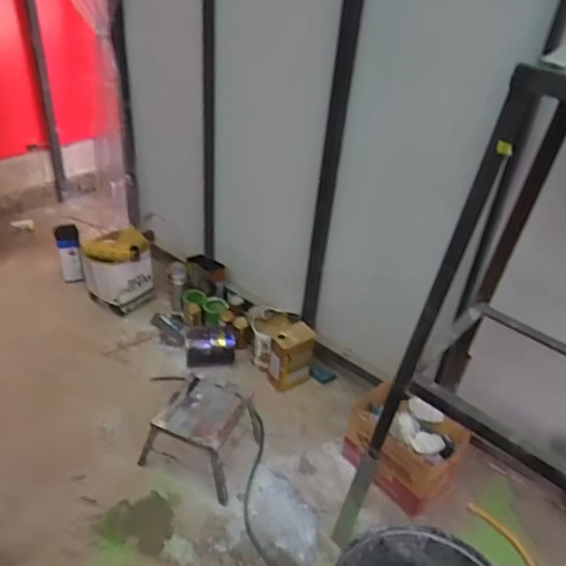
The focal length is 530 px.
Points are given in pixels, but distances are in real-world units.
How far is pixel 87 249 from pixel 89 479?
36.13 inches

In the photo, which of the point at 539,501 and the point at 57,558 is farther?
the point at 539,501

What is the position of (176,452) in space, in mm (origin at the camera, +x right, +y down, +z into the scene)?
(-346, 548, 1699)

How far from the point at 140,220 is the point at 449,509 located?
1921 millimetres

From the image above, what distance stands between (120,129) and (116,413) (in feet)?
4.189

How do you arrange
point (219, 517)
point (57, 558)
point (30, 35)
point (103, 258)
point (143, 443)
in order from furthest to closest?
1. point (30, 35)
2. point (103, 258)
3. point (143, 443)
4. point (219, 517)
5. point (57, 558)

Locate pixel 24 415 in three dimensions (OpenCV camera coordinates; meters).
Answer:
(-0.897, 0.459, 1.825)

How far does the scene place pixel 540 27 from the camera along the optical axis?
832mm

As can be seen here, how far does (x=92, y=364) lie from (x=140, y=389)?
225mm

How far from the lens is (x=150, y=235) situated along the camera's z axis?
2.274 metres

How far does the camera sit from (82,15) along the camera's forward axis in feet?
7.076

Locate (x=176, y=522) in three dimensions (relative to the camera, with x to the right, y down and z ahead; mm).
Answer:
(-333, 746, 1637)

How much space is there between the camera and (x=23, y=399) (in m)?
1.860

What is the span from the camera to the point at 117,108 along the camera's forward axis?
90.40 inches

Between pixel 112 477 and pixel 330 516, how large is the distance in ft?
2.385

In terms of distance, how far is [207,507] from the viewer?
167.8cm

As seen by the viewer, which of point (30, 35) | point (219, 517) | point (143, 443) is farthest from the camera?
point (30, 35)

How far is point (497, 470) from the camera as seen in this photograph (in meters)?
1.786

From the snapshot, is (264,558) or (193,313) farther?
(193,313)

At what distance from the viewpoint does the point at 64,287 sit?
2570mm

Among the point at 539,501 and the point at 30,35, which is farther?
the point at 30,35

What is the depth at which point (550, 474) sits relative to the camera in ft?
3.515

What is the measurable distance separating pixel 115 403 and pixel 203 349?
0.393m
